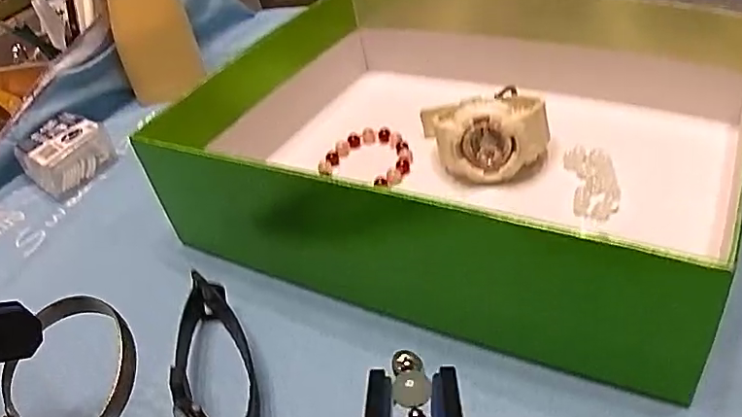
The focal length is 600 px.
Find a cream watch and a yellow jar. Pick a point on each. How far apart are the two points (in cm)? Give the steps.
Cream watch: at (486, 139), depth ≈ 30.4 cm
Yellow jar: at (157, 48), depth ≈ 45.4 cm
Difference across the image ≈ 27.5 cm
Depth difference = 45.4 - 30.4 = 15.0 cm
Straight-line distance = √(difference across the image² + depth difference²) = √(27.5² + 15.0²) = 31.3 cm
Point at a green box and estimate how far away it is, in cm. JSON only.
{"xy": [589, 301], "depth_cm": 19.0}
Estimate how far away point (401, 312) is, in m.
0.251
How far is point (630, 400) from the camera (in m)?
0.208
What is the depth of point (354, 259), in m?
0.240
